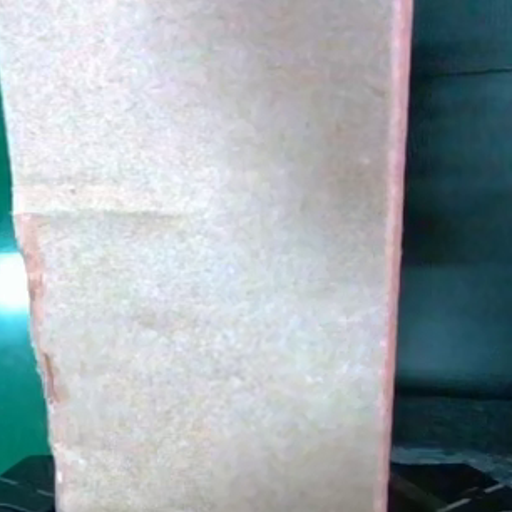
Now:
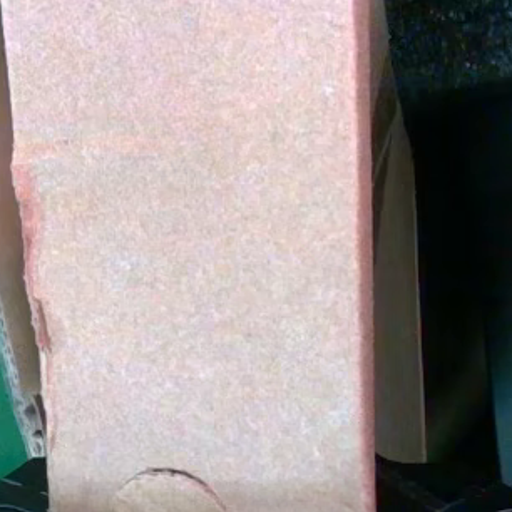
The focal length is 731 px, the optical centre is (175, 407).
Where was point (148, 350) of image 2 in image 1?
moved
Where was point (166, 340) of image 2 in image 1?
moved
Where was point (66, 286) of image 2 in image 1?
moved
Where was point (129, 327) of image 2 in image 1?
moved
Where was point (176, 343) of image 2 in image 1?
moved
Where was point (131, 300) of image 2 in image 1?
moved
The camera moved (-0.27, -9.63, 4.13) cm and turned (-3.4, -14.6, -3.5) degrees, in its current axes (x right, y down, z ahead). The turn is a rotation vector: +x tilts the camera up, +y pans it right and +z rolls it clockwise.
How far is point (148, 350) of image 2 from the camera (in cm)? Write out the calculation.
Match in image 1: it moved, so can't triangulate
Estimated depth ≈ 11.7 cm
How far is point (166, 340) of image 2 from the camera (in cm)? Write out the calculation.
Match in image 1: it moved, so can't triangulate
Estimated depth ≈ 11.6 cm
